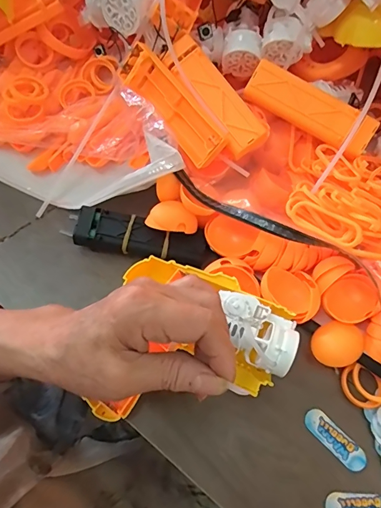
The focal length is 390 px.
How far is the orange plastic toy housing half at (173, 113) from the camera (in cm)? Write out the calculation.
Edges: (130, 55), (216, 155)
True size ≈ 10.8 cm
Size in pixels = √((216 − 130)² + (155 − 55)²) = 132 px
Distance from the camera = focal length × true size / size in pixels = 390 × 10.8 / 132 = 31.9 cm
